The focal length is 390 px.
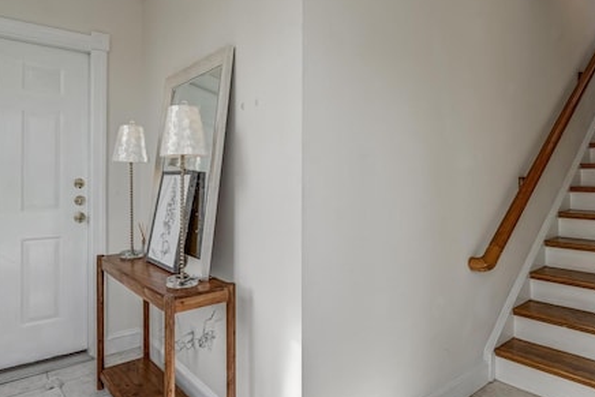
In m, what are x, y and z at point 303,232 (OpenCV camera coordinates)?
(0.02, 0.12, 1.38)

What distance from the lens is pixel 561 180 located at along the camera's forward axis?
298cm

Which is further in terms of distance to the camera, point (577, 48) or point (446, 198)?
point (577, 48)

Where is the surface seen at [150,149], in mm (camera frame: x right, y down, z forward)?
(-996, -334, 2593)

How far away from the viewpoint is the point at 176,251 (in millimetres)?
1804

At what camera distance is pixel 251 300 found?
163cm

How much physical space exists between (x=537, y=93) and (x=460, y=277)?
147 cm

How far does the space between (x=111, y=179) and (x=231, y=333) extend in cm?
151

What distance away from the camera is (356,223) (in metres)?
1.54

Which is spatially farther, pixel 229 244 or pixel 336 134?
pixel 229 244

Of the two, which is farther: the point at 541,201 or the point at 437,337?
the point at 541,201

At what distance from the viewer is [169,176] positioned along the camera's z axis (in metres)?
2.08

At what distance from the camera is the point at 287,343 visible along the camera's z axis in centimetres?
145

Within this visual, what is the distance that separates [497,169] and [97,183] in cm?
245

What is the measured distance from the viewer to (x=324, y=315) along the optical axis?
4.77 ft

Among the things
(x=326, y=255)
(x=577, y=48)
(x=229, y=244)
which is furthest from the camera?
(x=577, y=48)

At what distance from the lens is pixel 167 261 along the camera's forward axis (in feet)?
6.10

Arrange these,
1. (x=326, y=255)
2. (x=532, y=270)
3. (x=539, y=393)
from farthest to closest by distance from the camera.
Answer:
1. (x=532, y=270)
2. (x=539, y=393)
3. (x=326, y=255)

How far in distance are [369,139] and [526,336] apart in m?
1.72

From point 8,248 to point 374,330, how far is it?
2.13 metres

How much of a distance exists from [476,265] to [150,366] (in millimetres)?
1840

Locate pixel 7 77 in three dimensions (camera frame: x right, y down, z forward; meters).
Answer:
(-1.71, -0.72, 2.19)

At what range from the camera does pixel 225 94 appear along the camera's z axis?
1686 millimetres
